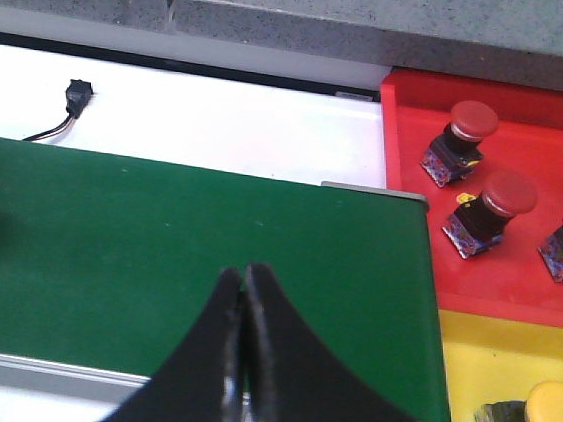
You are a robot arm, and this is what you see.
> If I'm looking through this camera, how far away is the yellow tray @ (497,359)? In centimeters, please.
35.5
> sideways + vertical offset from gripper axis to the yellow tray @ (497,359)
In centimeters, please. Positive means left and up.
(-18.0, -18.0)
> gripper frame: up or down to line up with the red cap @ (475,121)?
down
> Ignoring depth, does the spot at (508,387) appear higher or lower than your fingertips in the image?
lower
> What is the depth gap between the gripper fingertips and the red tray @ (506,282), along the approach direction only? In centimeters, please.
24.0
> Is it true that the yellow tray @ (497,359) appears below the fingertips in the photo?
yes
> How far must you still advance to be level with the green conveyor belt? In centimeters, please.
17.1
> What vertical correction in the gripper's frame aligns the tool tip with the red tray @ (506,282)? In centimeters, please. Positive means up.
-15.0
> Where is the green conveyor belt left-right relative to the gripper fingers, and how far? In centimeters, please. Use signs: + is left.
9.5
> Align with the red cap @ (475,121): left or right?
right
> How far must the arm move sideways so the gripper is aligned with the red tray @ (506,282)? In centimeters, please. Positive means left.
-20.6
